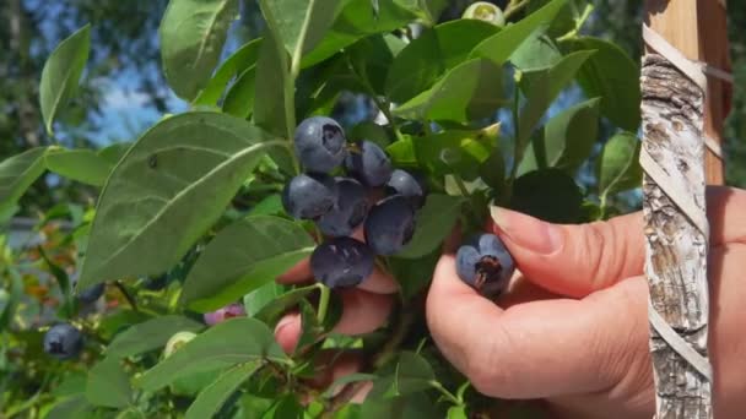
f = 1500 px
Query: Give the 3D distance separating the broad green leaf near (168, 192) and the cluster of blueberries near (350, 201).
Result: 0.047 metres
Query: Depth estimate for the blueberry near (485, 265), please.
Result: 0.403 metres
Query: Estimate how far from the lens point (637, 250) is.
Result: 0.407 metres
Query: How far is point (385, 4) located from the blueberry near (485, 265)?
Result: 0.075 metres
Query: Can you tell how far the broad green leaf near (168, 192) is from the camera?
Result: 0.360 metres
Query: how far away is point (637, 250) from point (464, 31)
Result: 0.076 metres
